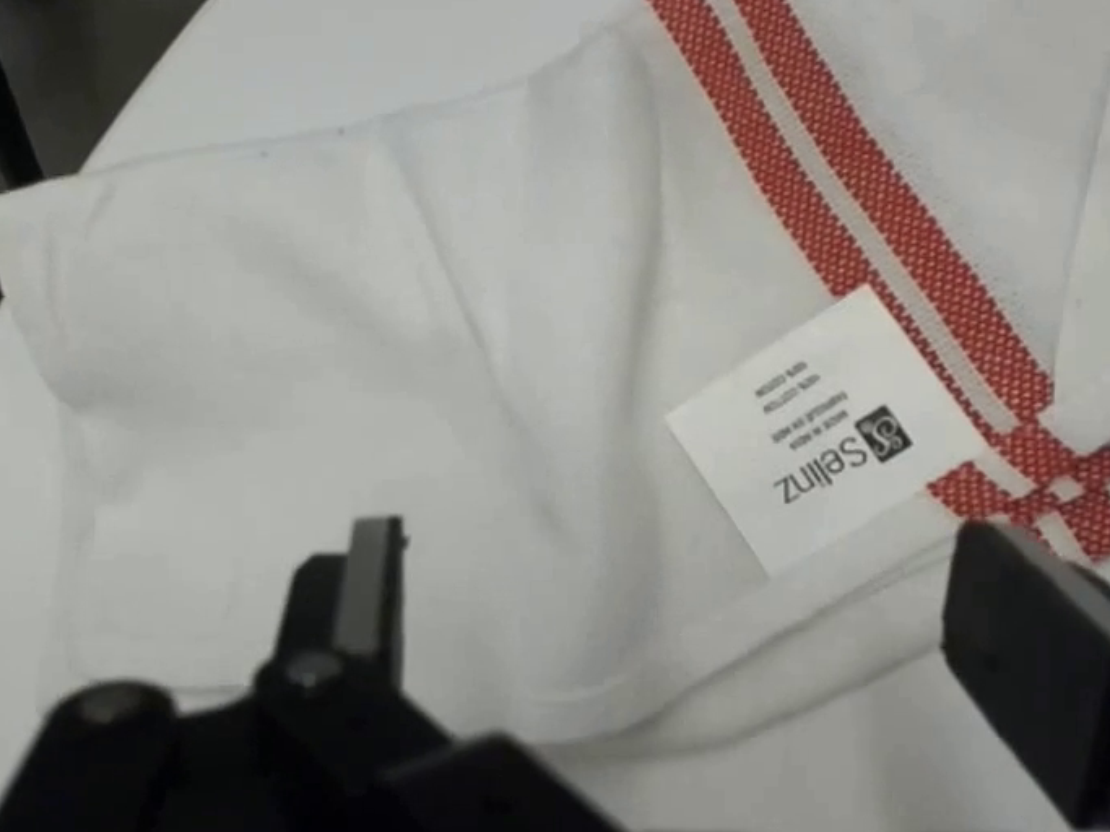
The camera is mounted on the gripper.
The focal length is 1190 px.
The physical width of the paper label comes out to 55mm.
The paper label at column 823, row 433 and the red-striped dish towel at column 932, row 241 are 48mm apart.
